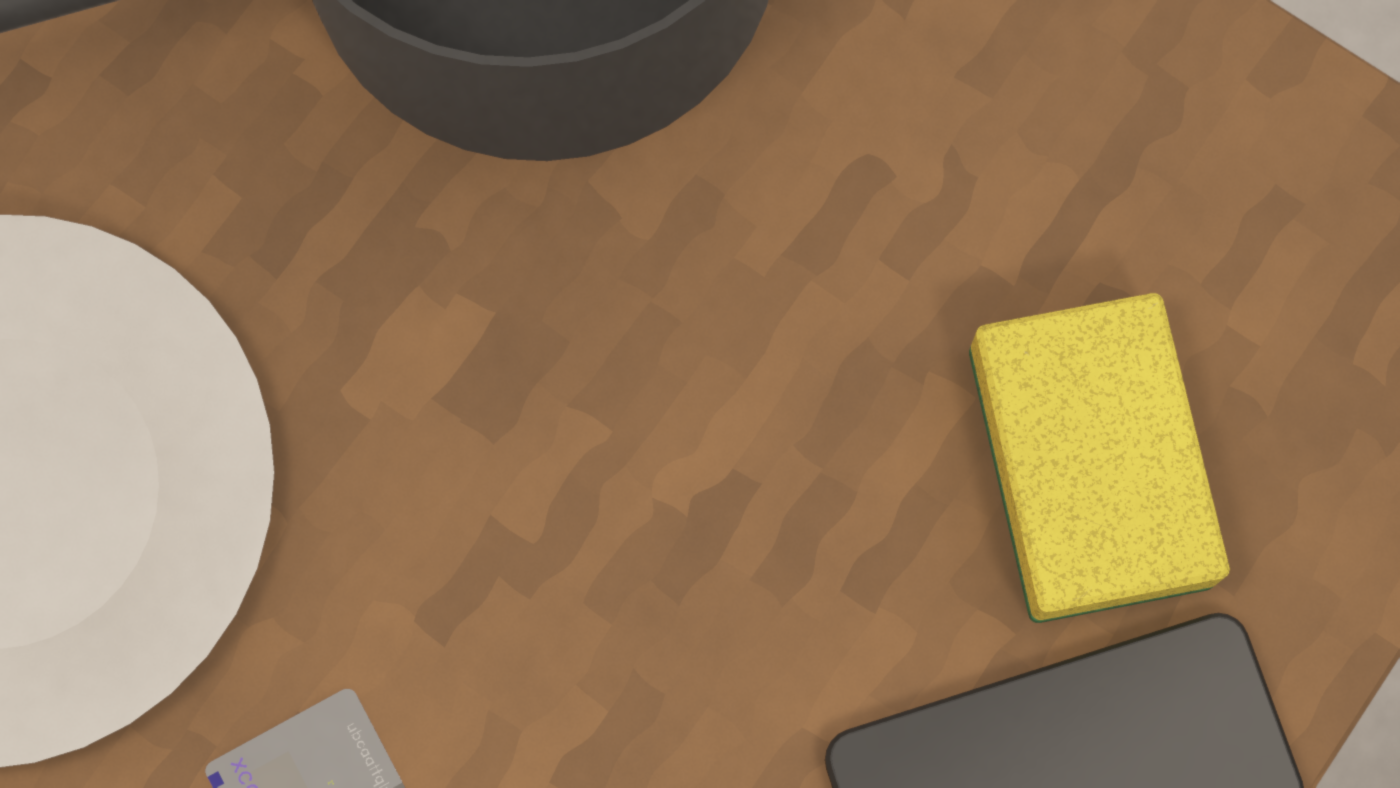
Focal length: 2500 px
line length the point at (1128, 543) to the sponge near (1097, 458) ... 2.9 cm.
the sponge near (1097, 458) camera depth ... 80.4 cm.
depth reading for the point at (1036, 477) ... 80.3 cm.
